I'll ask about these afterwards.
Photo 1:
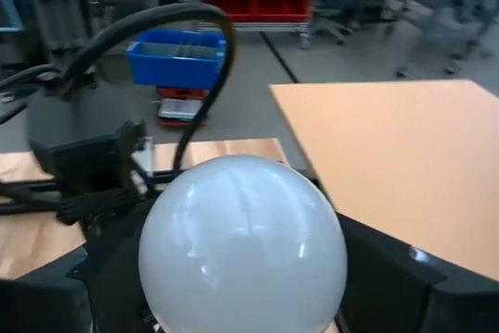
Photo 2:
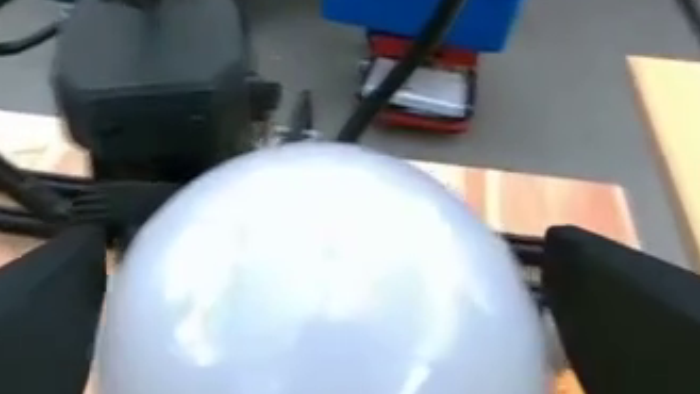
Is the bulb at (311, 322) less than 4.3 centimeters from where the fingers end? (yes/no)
Yes
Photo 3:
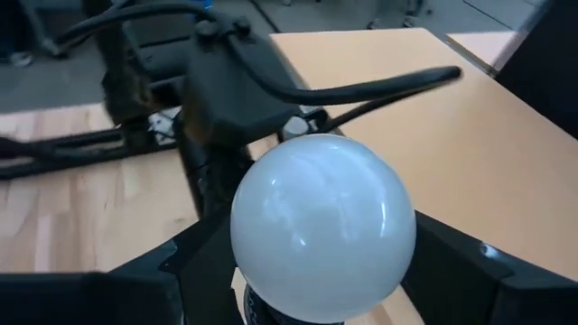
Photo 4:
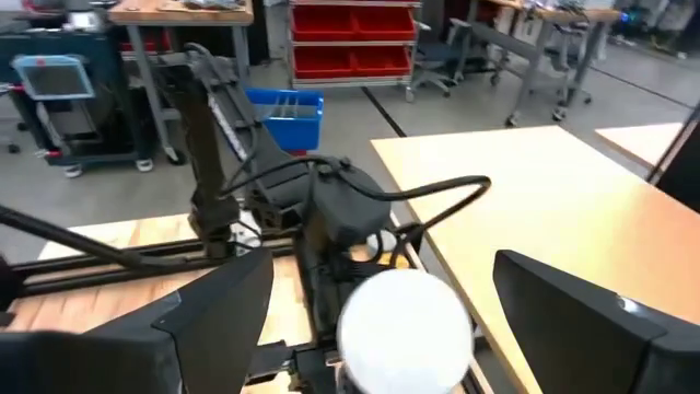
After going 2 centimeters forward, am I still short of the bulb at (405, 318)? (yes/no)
Yes
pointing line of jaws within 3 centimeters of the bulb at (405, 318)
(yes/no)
No
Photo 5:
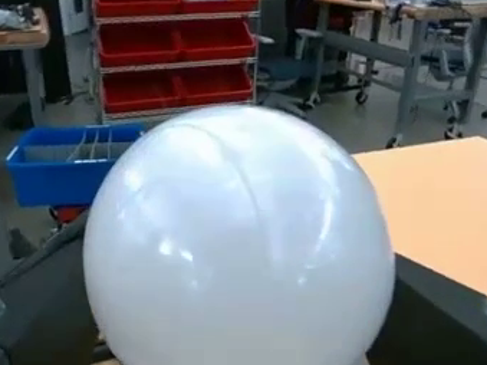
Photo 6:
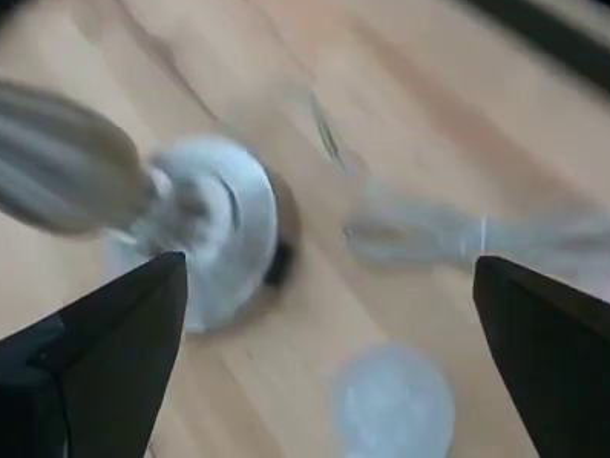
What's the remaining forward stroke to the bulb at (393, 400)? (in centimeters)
11 centimeters
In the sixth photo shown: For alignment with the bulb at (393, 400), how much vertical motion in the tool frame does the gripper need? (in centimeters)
14 centimeters down
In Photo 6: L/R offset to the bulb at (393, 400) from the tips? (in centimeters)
5 centimeters to the right
